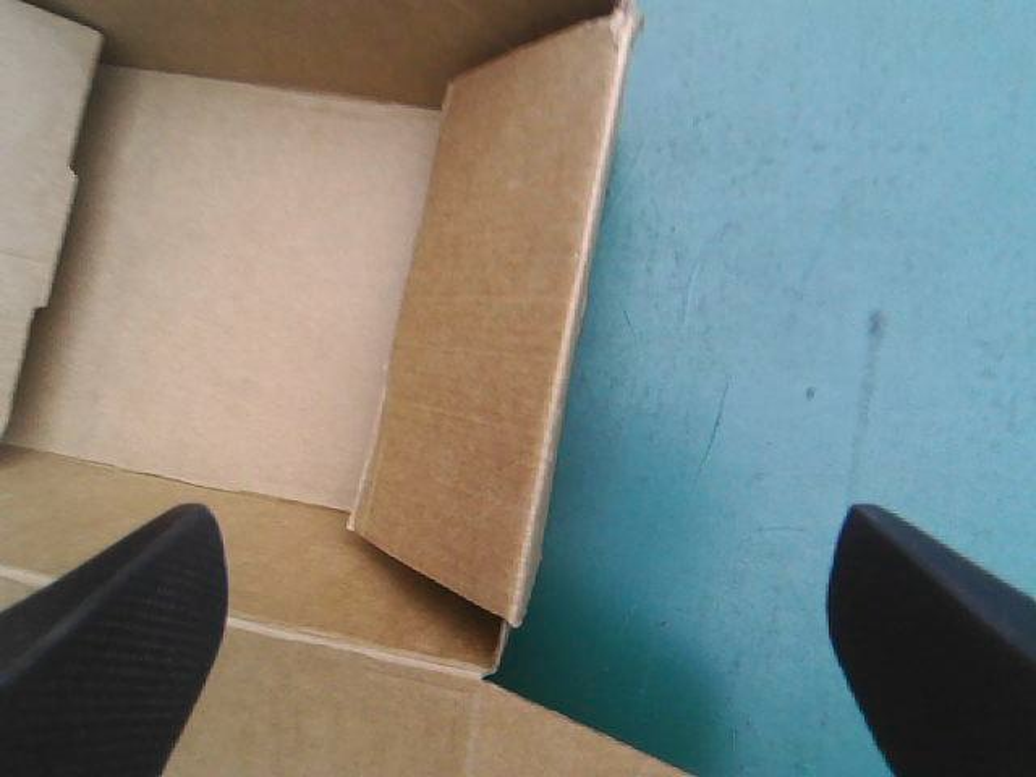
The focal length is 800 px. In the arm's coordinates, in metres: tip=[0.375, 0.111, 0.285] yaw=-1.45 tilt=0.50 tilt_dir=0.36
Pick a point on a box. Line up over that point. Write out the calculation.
Box: pixel (308, 322)
Where the gripper would land: (581, 494)
Error right in the picture ~ -0.117 m
Error up in the picture ~ 0.069 m
Picture right, in the arm's axes = (cos(yaw), sin(yaw)) = (cos(-1.45), sin(-1.45)) = (0.121, -0.993)
Picture up, in the arm's axes = (-sin(yaw), cos(yaw)) = (0.993, 0.121)
Move = error right * picture right + error up * picture up = -0.117 * (0.121, -0.993) + 0.069 * (0.993, 0.121) = (0.054, 0.125) m
New position = tip + move = (0.375, 0.111) + (0.054, 0.125) = (0.429, 0.236) m
Distance to move = sqrt(0.054**2 + 0.125**2) = 0.136 m
Lined up before the move (within 0.02 m)? 0.136 >= 0.02, so no
